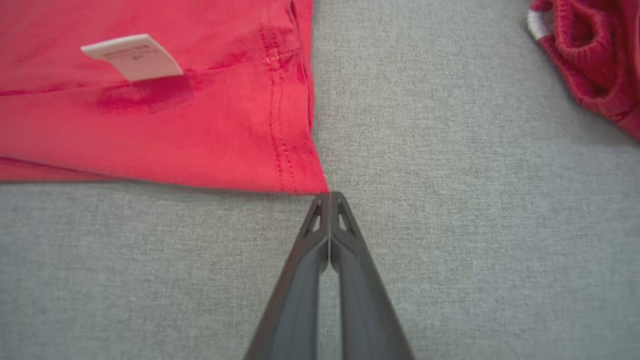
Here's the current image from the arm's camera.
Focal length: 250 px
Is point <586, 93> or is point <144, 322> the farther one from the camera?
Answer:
point <586, 93>
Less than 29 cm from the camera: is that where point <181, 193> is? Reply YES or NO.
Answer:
YES
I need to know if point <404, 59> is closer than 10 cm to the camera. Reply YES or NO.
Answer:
NO
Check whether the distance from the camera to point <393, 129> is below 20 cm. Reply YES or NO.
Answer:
YES
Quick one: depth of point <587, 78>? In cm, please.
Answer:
14.7 cm
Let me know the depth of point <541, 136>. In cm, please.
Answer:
14.6 cm
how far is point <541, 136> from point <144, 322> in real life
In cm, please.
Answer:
24.5 cm
